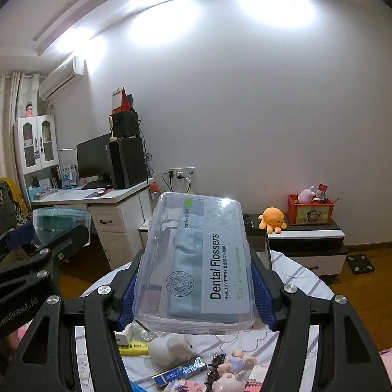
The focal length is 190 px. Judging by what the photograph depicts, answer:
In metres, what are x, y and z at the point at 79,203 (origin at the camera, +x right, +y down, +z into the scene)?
(-0.871, 0.044, 1.195)

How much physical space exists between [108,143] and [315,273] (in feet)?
5.660

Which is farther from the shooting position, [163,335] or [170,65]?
[170,65]

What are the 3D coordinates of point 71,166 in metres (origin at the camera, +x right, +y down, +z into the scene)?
(-1.474, -0.368, 1.836)

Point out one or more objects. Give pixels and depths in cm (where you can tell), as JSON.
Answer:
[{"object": "long clear box", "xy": [196, 262]}, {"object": "red crate", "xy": [309, 209], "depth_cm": 107.8}, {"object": "orange plush toy", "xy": [273, 219], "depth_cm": 109.0}]

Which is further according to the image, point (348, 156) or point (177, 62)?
point (177, 62)

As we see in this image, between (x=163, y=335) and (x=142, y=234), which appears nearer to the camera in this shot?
(x=163, y=335)

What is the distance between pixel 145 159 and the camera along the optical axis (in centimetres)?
153.8

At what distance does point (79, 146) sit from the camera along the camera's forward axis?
1.534 meters

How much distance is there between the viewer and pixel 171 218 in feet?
0.363

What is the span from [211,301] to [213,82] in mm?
1460

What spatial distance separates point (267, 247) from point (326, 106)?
4.285 ft

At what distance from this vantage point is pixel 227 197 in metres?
1.444

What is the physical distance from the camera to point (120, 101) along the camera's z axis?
118.7cm

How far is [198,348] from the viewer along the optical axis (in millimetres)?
210

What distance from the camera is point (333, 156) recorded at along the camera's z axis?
3.639 ft

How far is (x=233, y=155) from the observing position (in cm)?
134.0

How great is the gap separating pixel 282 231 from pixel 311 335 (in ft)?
3.181
